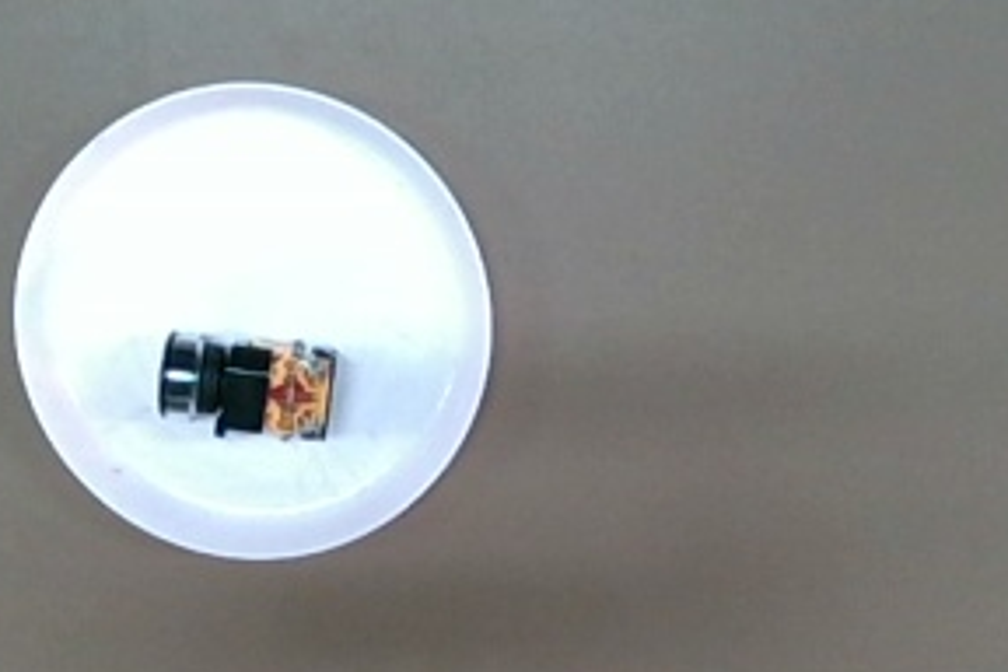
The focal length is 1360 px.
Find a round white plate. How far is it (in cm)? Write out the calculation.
Location: (236, 208)
Opposite edges: (83, 151), (422, 490)
Apparent size = √((422 − 83)² + (490 − 151)²) = 479 px
Actual size ≈ 18.5 cm
Distance = focal length × actual size / apparent size = 1360 × 18.5 / 479 = 52.5 cm
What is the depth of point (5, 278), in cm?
54.0
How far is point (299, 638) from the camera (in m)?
0.58
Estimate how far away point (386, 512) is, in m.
0.55
